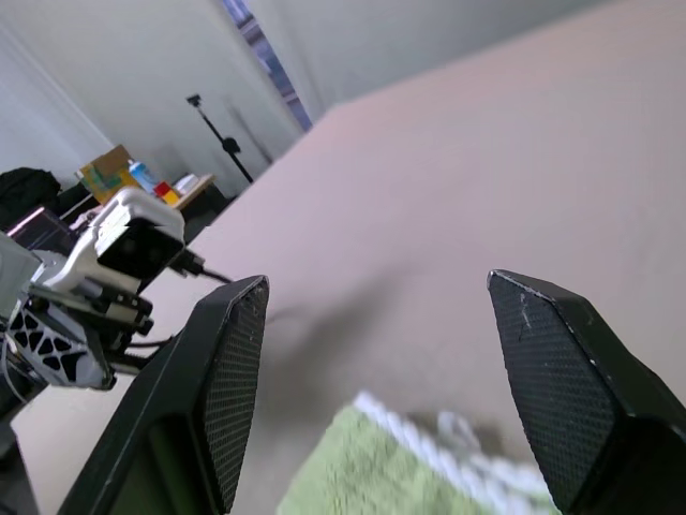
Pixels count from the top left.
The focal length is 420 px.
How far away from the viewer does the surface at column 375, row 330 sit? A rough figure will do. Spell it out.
Two hundred eighty-eight millimetres
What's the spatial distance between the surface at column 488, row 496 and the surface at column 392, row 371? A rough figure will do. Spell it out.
One hundred one millimetres
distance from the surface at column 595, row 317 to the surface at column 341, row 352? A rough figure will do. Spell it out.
Two hundred twenty-nine millimetres
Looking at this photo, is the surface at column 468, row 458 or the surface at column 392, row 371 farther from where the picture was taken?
The surface at column 392, row 371
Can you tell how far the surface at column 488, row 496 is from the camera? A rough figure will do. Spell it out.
One hundred fifty-six millimetres
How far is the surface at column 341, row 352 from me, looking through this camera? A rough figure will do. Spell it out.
Two hundred ninety millimetres
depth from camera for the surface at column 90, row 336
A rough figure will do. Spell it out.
Two hundred sixteen millimetres
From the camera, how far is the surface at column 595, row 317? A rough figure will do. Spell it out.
Seventy-two millimetres
